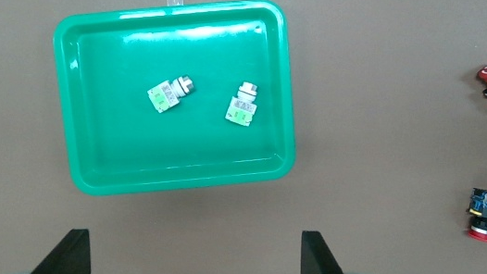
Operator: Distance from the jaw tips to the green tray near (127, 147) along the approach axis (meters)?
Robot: around 0.385 m
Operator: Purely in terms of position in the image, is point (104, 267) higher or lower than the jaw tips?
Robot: lower
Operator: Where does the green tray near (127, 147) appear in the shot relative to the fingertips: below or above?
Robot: above
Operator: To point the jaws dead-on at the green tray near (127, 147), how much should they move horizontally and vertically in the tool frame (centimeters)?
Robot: left by 13.2 cm; down by 4.0 cm
